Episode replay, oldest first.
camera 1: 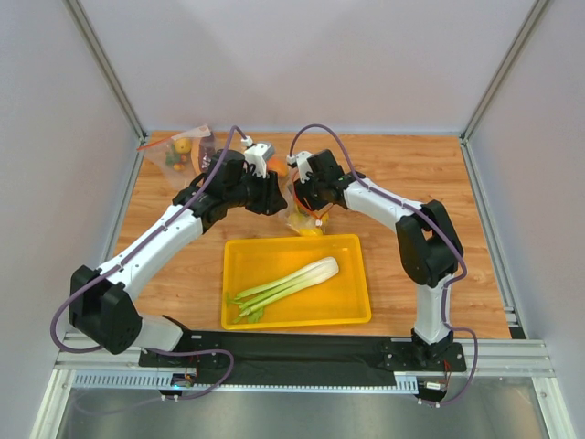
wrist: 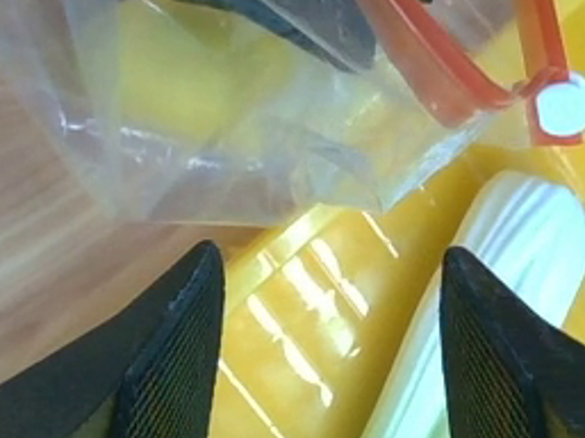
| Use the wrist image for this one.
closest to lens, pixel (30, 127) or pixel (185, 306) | pixel (185, 306) |
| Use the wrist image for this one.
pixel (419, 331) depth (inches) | 14 |
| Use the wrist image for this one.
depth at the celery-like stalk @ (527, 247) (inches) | 14 |
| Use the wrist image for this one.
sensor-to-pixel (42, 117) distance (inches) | 13 |
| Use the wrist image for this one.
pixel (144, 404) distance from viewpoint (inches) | 4 |
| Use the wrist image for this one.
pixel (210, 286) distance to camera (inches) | 5 |
